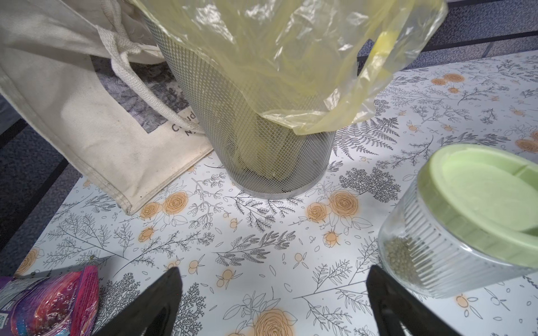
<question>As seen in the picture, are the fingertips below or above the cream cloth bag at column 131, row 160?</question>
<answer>Below.</answer>
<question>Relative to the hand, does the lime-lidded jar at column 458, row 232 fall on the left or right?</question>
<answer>right</answer>
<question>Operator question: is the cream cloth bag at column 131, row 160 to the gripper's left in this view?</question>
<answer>Yes.</answer>
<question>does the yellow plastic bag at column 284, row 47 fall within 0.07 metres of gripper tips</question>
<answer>No.</answer>
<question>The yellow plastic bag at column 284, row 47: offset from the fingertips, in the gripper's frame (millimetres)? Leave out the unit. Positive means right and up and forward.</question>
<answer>(7, 96, 60)</answer>
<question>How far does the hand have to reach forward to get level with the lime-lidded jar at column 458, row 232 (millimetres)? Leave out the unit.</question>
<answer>21</answer>
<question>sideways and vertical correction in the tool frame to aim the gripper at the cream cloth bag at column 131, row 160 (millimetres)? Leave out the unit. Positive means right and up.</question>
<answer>(-211, -32)</answer>
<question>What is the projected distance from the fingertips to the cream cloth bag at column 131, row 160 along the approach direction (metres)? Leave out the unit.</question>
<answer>0.196</answer>
